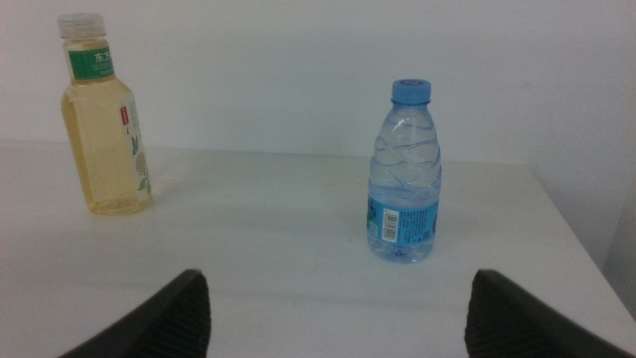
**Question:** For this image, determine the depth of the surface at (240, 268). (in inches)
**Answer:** 16.2 inches.

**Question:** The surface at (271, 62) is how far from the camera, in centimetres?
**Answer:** 60.0 centimetres.

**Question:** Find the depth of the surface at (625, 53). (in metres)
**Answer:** 0.547 metres.

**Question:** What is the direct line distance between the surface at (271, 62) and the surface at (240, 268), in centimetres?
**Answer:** 30.4 centimetres.

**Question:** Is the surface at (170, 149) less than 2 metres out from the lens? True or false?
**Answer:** True.

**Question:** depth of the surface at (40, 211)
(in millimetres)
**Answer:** 516 millimetres.

